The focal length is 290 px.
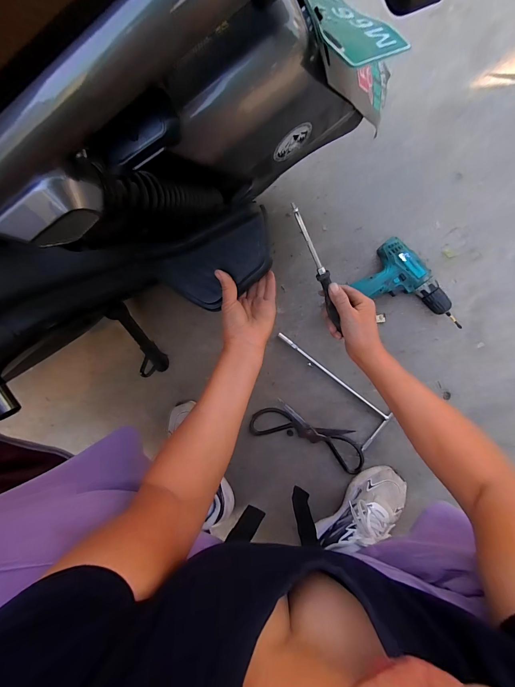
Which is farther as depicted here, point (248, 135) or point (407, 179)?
point (407, 179)

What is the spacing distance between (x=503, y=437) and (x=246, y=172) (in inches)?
26.48

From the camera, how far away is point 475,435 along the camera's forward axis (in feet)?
1.129

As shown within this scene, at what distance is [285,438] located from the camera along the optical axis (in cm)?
63.3

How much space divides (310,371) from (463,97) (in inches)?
25.76

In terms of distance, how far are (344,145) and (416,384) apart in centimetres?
53.9

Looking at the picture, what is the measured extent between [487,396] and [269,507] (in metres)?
0.501

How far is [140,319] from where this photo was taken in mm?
695

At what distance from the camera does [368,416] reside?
0.612 metres

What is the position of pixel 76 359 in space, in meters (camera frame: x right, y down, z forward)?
(-0.414, 0.036, 0.665)

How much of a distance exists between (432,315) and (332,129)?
0.415m

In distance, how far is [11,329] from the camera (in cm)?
35.9

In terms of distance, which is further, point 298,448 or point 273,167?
point 298,448

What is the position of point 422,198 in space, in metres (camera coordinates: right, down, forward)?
(0.352, -0.310, 0.623)

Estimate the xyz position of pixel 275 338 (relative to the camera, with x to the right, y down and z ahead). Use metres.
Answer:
(0.039, -0.012, 0.645)

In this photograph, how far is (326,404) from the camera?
2.039 feet

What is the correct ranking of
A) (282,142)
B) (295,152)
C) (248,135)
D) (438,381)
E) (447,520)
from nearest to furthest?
(248,135), (282,142), (295,152), (447,520), (438,381)

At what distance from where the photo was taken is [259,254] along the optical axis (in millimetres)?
429

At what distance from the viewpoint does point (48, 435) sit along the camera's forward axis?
674mm

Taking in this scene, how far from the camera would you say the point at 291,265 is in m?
0.650

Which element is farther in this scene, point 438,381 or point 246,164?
point 438,381

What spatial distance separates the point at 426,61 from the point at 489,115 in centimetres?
17.3

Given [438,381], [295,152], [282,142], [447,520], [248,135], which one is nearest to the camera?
[248,135]
